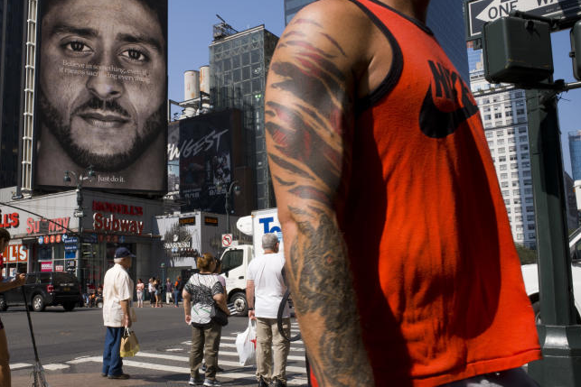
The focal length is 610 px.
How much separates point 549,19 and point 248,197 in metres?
74.5

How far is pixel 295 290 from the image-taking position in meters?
1.23

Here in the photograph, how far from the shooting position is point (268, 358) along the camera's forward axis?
8337 mm

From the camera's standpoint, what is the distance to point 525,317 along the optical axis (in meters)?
1.49

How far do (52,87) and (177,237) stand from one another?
621 inches

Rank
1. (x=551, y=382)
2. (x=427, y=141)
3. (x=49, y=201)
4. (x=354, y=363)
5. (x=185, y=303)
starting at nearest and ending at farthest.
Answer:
(x=354, y=363) → (x=427, y=141) → (x=551, y=382) → (x=185, y=303) → (x=49, y=201)

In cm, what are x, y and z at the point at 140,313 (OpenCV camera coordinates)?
(-614, 490, 2489)

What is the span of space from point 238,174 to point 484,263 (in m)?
76.2

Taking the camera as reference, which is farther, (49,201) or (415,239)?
(49,201)

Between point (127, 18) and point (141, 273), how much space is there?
2195 cm

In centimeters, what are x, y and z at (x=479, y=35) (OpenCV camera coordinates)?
(163, -137, 522)

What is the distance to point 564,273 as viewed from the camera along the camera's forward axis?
17.1 ft

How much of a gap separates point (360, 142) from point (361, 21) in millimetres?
293

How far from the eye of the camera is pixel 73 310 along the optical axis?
28.8 m

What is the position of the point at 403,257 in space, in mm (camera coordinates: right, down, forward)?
(236, 133, 1283)

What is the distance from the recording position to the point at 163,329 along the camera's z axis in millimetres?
16880

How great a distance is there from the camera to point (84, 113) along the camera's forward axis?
49.2 metres

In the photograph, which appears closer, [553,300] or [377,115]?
[377,115]

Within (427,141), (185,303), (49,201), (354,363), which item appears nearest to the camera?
(354,363)

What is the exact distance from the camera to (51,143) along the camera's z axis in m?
48.2

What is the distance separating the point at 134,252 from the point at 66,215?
6082 millimetres

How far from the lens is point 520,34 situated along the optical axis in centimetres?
432
